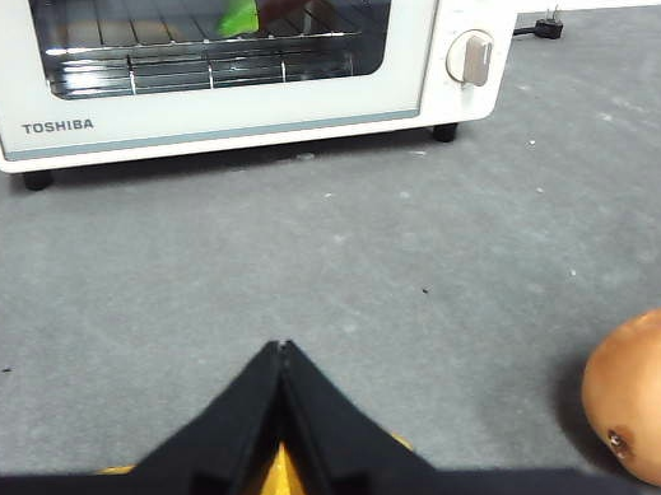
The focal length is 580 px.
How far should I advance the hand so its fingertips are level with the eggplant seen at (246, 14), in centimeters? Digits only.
28.9

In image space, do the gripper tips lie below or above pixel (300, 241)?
below

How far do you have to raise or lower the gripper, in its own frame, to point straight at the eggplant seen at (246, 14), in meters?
up: 0.079

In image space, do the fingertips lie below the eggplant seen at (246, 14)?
yes

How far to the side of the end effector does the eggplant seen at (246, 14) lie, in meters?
left: 0.022

